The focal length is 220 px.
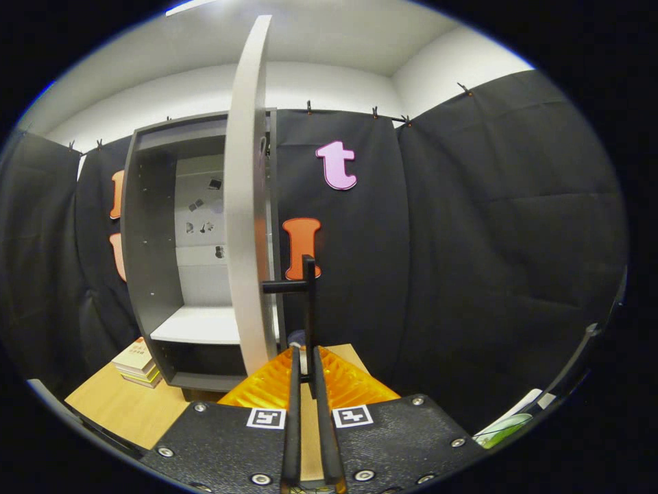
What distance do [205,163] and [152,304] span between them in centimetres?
56.5

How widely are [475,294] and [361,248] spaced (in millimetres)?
608

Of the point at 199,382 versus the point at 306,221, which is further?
the point at 306,221

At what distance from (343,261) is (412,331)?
0.62 metres

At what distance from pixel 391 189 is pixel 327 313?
79.5 centimetres

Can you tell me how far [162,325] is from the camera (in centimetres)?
46.0

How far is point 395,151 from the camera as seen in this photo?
112.8cm

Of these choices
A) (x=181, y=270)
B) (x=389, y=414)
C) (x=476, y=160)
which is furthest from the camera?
(x=476, y=160)

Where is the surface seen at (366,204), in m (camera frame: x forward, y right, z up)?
(1.088, 0.188, 0.243)

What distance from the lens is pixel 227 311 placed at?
0.61m

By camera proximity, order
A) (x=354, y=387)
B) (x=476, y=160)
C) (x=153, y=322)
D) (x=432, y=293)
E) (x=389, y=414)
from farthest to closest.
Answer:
(x=432, y=293), (x=476, y=160), (x=153, y=322), (x=354, y=387), (x=389, y=414)

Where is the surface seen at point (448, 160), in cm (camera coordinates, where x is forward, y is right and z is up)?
(92.1, 60.1, 49.0)

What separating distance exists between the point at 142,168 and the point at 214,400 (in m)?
0.80

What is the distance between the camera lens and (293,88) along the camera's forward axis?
1.04m

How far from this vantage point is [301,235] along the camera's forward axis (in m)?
1.02

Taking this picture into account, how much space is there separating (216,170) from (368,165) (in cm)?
74.6

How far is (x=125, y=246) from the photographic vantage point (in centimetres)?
35.2

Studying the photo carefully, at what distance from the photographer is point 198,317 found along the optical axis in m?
0.55

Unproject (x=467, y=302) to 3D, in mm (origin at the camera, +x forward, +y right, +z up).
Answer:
(864, 648, -281)

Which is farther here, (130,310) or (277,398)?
(130,310)

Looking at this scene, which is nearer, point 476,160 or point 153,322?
point 153,322

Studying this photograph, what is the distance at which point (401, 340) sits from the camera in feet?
3.89

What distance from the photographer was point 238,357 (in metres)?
0.60
